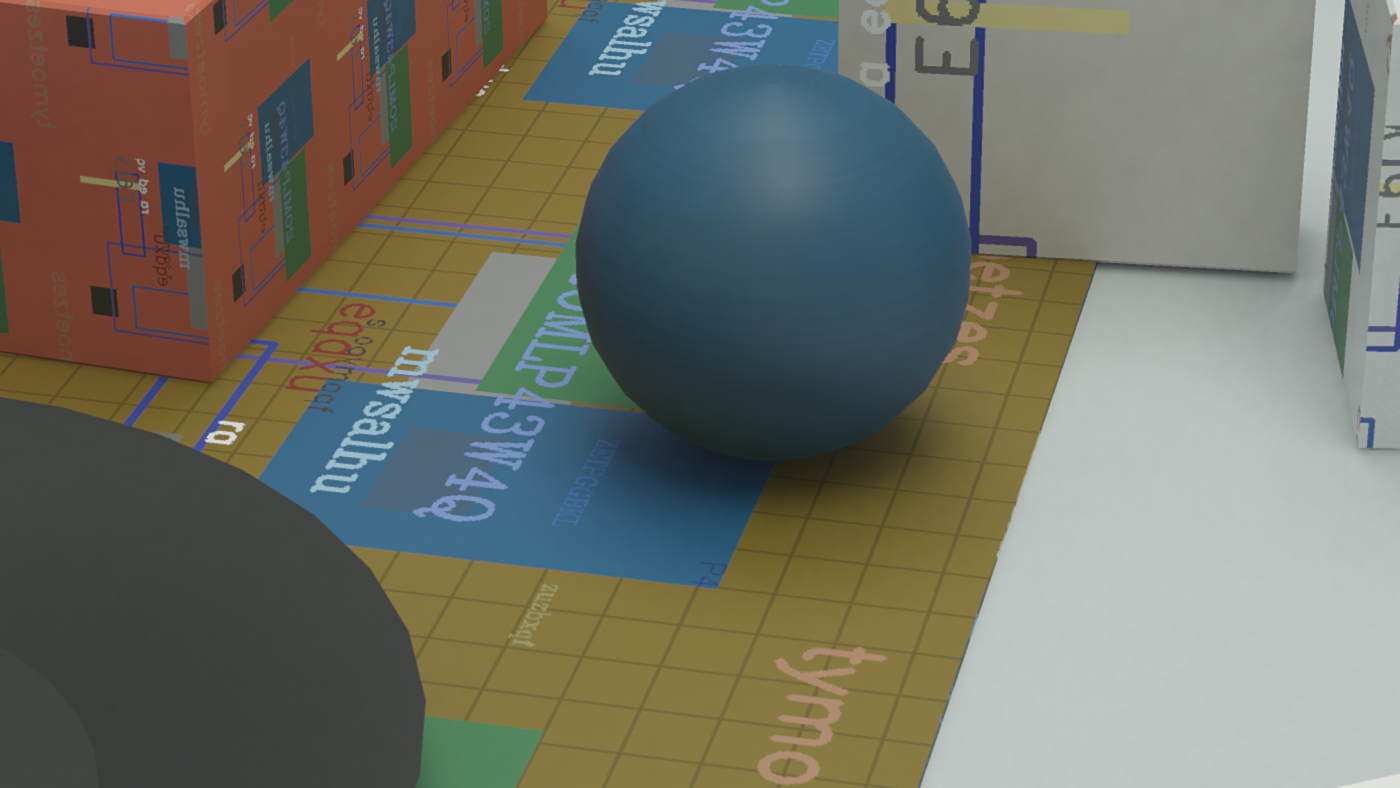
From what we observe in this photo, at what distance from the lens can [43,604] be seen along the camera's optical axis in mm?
604

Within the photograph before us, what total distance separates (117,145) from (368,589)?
4.62 inches

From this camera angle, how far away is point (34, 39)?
662 millimetres

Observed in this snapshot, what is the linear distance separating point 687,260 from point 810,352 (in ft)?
0.08

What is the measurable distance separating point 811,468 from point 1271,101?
0.12 meters

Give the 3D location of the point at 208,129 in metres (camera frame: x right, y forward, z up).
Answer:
(-0.085, 0.666, 0.046)

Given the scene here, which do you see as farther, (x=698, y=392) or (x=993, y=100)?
(x=993, y=100)

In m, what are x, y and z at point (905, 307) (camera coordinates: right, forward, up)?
(0.033, 0.625, 0.014)

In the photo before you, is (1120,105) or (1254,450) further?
(1120,105)

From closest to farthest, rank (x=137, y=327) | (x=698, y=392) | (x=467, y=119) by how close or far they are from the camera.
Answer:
(x=698, y=392) < (x=137, y=327) < (x=467, y=119)

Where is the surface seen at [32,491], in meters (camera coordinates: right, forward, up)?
(-0.108, 0.625, -0.016)

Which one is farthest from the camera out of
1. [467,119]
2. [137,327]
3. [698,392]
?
[467,119]

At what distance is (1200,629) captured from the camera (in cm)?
61.1

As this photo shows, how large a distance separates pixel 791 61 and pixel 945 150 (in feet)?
0.33

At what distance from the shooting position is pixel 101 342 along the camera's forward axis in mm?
687

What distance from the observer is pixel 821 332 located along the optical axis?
0.62 m

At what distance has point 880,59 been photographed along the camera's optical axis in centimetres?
71.1

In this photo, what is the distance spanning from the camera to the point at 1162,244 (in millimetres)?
720

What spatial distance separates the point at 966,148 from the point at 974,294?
0.090 feet

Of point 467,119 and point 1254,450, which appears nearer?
point 1254,450

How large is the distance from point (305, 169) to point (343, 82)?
22mm

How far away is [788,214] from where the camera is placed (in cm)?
61.7

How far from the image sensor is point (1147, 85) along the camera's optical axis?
0.71 metres
